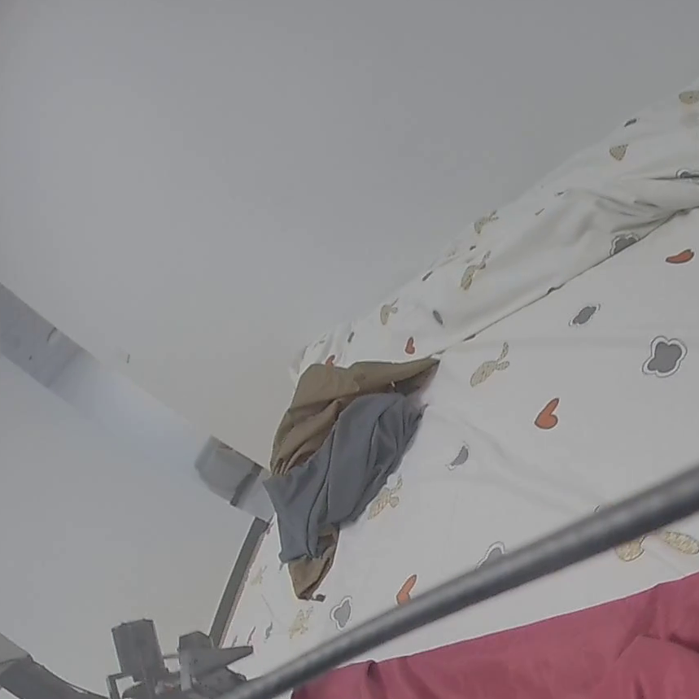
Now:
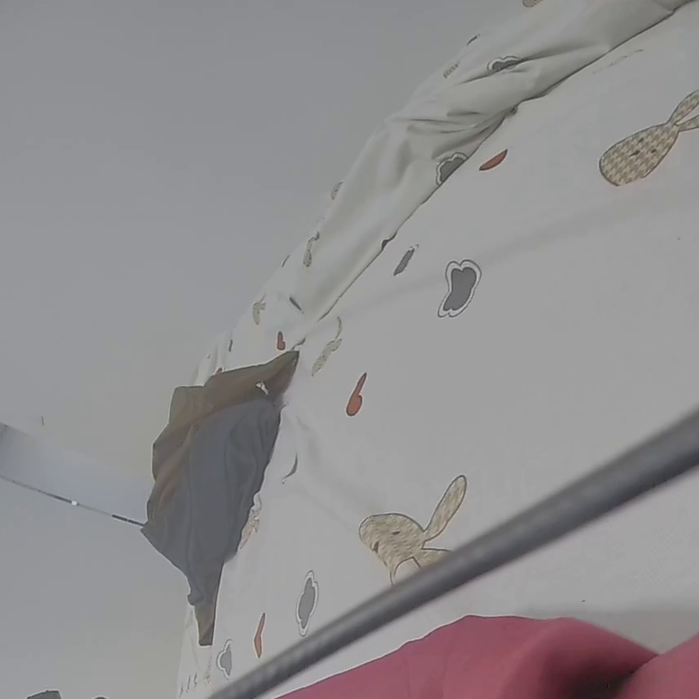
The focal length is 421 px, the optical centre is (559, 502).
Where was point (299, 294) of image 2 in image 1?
[446, 310]
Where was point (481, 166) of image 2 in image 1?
[667, 257]
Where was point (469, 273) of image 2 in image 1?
[675, 349]
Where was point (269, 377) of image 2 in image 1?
[407, 376]
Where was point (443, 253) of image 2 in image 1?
[642, 324]
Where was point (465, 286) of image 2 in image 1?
[670, 357]
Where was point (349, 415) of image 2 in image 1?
[540, 427]
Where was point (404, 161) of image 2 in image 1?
[585, 228]
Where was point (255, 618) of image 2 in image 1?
[396, 579]
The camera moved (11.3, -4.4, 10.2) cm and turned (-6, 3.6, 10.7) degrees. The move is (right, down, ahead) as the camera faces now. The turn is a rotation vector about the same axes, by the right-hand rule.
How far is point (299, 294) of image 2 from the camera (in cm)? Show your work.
Match in image 1: (446, 310)
Lens distortion: too large to triangulate
Depth by eye ≈ 63.9 cm
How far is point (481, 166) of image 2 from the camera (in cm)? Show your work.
Match in image 1: (667, 257)
Lens distortion: too large to triangulate
Depth by eye ≈ 33.9 cm
